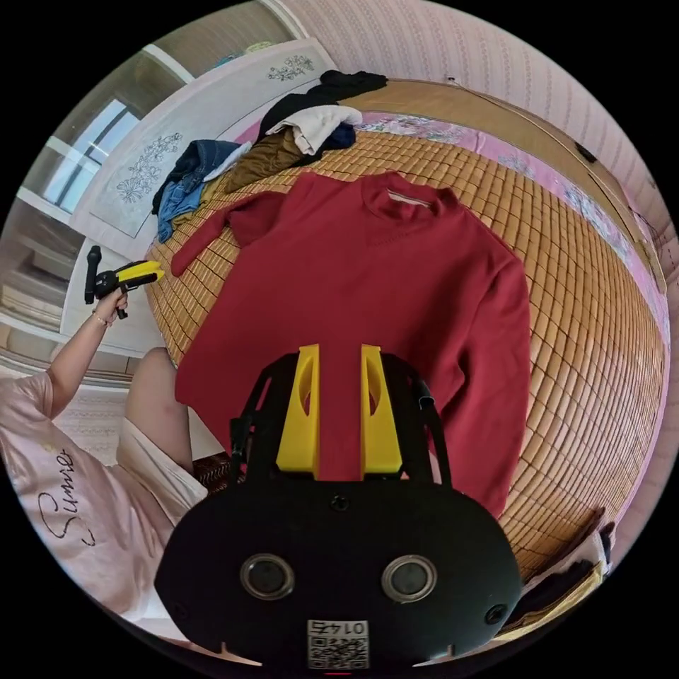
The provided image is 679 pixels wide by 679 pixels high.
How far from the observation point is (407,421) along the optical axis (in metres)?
0.07

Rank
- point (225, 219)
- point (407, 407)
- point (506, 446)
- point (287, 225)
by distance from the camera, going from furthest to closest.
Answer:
point (225, 219) > point (287, 225) > point (506, 446) > point (407, 407)

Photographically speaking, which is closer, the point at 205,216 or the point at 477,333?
the point at 477,333

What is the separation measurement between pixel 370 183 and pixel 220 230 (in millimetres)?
389

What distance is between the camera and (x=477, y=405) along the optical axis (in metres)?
0.20

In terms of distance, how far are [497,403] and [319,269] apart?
31.4 centimetres

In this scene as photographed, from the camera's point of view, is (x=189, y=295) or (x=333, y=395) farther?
(x=189, y=295)

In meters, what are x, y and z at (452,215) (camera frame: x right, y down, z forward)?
(0.180, -0.209, 0.248)

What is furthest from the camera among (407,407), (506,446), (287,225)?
(287,225)

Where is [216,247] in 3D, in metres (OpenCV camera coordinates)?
(-0.316, -0.248, 0.409)

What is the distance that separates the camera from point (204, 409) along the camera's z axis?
32.8cm

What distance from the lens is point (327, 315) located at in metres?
0.28

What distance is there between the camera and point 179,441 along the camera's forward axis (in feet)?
1.18

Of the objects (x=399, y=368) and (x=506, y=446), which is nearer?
(x=399, y=368)

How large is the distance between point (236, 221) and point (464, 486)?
2.143 ft

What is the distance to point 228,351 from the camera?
31.8 cm

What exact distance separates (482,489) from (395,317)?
0.26 metres

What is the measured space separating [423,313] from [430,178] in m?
0.30

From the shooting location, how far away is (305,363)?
0.10 metres

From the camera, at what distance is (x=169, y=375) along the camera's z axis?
1.330ft

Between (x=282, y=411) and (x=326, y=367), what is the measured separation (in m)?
0.19

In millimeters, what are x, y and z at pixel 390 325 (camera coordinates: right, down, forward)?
(65, -27, 252)

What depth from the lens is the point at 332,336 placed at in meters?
0.27
